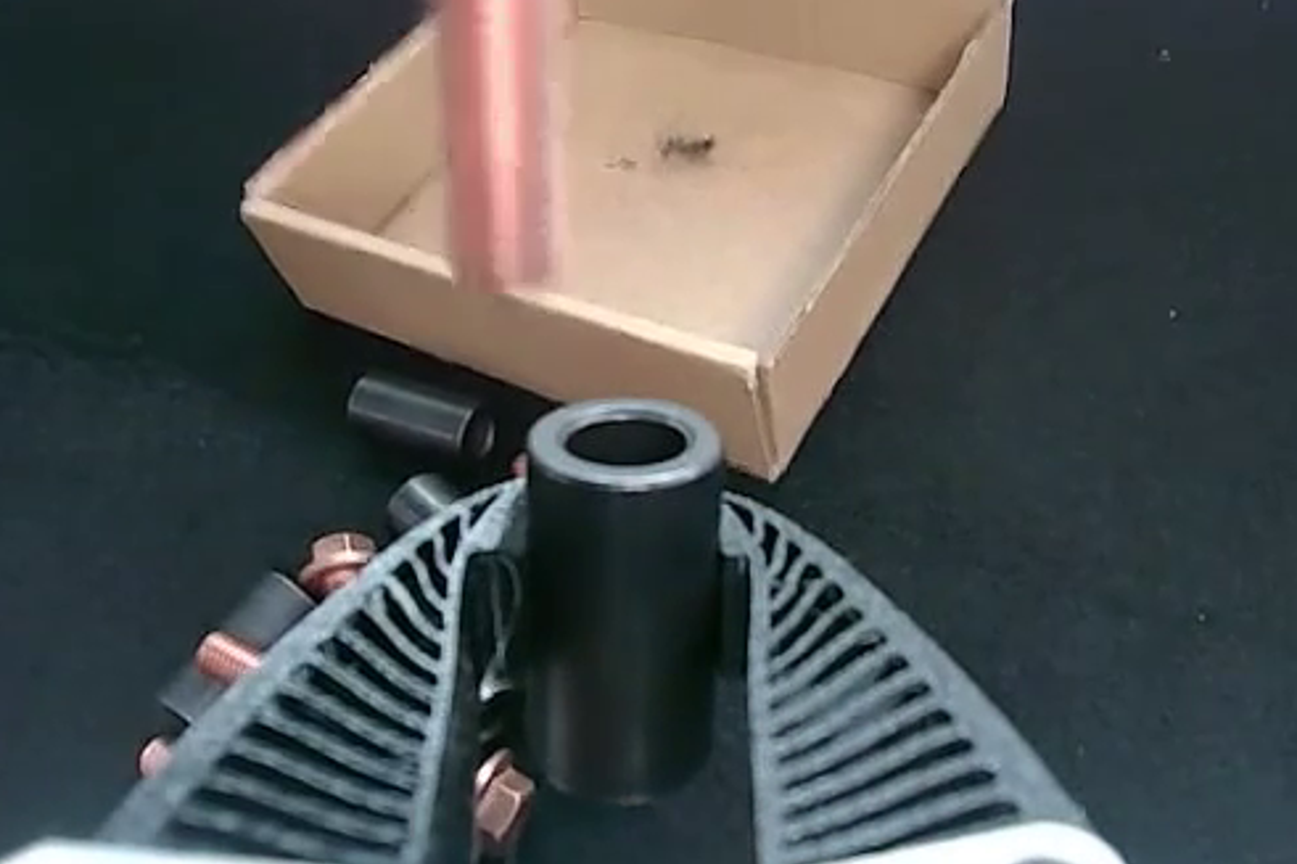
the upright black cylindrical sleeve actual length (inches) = 1.6
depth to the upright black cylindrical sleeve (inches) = 4.6
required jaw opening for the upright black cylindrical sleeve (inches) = 0.8
